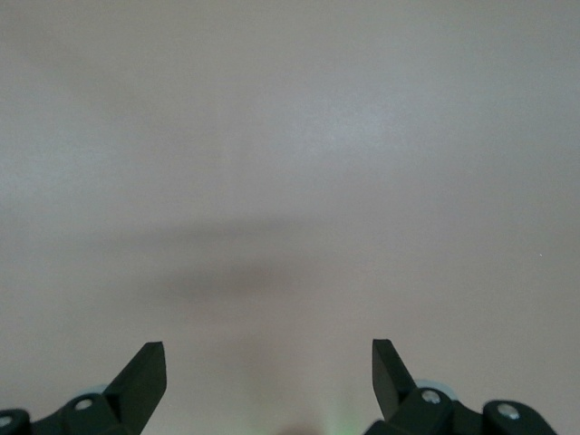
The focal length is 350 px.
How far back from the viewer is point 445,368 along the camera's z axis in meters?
0.682

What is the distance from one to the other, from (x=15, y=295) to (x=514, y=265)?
3.149 feet

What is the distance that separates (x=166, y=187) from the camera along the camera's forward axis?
643 mm

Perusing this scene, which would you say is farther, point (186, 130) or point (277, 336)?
point (277, 336)

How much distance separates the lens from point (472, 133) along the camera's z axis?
613 mm

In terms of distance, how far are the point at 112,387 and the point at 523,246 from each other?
0.714 meters

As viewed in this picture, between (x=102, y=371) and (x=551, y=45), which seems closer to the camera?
(x=551, y=45)

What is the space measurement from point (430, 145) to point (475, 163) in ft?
0.289

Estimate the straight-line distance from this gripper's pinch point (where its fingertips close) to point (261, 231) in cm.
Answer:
49.1

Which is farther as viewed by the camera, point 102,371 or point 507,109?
point 102,371

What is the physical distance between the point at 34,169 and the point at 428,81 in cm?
72.8

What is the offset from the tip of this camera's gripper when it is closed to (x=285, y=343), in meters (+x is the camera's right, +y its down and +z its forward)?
(-0.003, 0.183, 0.520)

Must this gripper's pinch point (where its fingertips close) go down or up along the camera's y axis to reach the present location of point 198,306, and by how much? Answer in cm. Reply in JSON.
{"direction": "down", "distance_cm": 11.0}

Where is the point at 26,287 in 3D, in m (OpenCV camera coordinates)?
(-0.521, 0.135, 0.681)

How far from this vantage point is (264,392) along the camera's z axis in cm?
70.2

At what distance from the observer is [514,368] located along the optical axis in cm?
67.8

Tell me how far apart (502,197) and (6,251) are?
0.937 m

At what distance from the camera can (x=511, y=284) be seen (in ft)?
2.140

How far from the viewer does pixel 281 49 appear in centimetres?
60.0

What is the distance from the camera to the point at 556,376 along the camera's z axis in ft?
2.225

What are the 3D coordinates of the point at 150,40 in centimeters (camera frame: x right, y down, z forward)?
(-24.6, -31.0, 60.4)

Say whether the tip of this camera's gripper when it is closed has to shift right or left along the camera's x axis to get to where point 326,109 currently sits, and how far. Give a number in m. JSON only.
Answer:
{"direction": "right", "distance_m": 0.071}

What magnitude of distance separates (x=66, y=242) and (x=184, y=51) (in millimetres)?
420

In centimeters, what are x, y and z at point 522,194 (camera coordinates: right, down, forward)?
(41.4, -4.4, 62.6)

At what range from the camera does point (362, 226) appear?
2.111 ft
